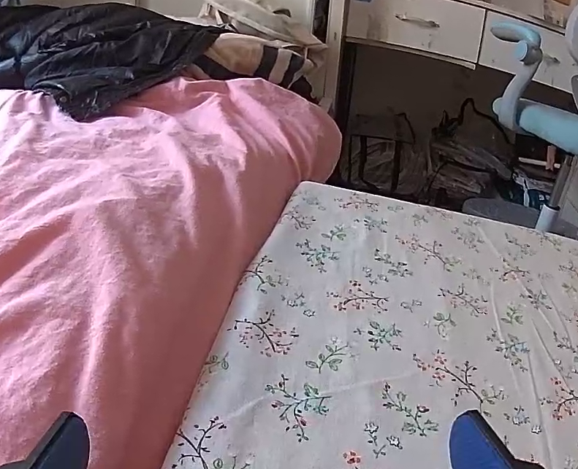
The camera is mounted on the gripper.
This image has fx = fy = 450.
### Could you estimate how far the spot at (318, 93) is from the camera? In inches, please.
50.4

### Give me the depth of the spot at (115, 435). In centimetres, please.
22.8

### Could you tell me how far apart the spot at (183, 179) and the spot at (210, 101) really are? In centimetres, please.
30.9

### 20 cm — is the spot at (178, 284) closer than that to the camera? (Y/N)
N

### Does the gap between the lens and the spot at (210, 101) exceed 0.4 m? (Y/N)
Y

